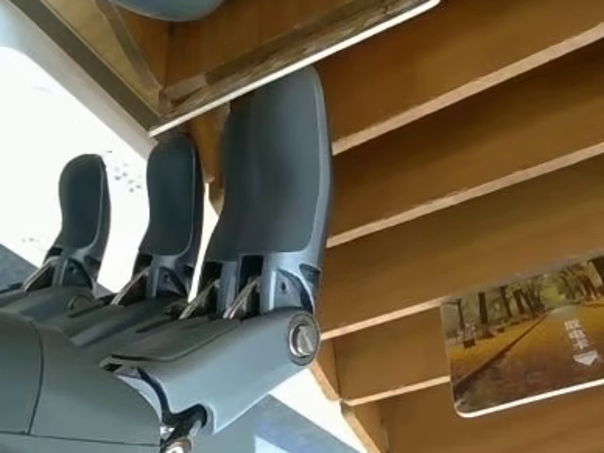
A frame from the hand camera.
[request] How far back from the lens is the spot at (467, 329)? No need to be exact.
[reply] It's roughly 6in from the lens.
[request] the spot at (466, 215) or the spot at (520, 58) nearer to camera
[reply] The spot at (520, 58), by the look of it.
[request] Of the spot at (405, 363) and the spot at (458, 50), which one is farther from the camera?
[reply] The spot at (405, 363), it's more distant.
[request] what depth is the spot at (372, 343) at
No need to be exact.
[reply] 8in or so.
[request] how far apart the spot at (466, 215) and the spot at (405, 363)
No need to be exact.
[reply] Approximately 2in.
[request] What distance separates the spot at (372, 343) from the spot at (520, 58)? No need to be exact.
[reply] I'd say 4in.
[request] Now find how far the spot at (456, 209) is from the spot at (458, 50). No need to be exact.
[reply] My estimate is 2in.
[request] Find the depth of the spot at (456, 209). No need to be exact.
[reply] About 7in from the camera.
